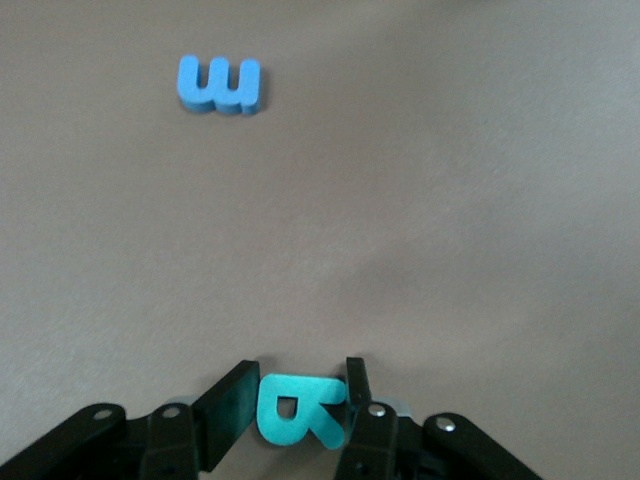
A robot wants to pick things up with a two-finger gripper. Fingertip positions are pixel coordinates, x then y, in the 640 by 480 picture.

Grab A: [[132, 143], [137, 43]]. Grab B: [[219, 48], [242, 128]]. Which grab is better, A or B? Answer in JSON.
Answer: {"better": "B", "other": "misses"}

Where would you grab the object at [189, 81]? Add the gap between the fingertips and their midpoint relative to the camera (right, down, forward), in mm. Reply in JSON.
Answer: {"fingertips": [[216, 133], [224, 45]], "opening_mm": 46, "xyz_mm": [-48, -73, 179]}

